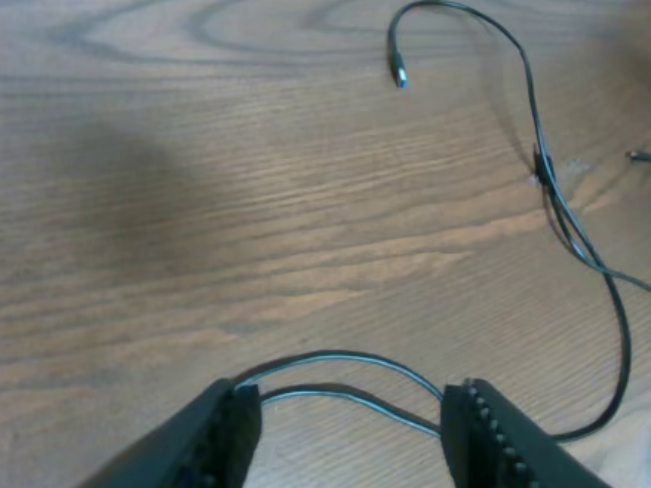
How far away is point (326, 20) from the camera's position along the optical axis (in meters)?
0.434

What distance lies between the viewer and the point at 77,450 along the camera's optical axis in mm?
266

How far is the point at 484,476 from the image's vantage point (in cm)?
6.1

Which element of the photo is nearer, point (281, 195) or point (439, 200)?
point (281, 195)

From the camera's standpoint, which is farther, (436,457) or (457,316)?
(457,316)

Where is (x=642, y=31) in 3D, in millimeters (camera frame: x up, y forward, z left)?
(277, 597, -414)

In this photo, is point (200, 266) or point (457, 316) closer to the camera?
point (200, 266)

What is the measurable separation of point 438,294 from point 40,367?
26.2cm

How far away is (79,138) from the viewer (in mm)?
328

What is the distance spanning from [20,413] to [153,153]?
0.176 metres

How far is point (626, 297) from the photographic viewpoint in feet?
1.385

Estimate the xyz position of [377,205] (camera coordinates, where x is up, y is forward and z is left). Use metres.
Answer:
(0.030, 0.379, -0.041)

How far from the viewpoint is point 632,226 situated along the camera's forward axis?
458 millimetres

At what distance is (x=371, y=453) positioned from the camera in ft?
1.015

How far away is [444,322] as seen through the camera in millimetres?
359

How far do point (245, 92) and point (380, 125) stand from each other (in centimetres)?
11.4

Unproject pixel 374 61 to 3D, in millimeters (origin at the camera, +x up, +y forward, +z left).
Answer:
(166, 433, -45)

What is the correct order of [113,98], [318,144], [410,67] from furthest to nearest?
[410,67]
[318,144]
[113,98]

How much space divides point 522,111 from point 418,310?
0.249 m

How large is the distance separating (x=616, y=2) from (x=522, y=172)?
35.9 centimetres

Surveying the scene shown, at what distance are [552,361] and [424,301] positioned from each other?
11.8cm

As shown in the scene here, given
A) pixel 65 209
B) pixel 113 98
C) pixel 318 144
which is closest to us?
pixel 65 209

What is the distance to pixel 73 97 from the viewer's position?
33.7cm
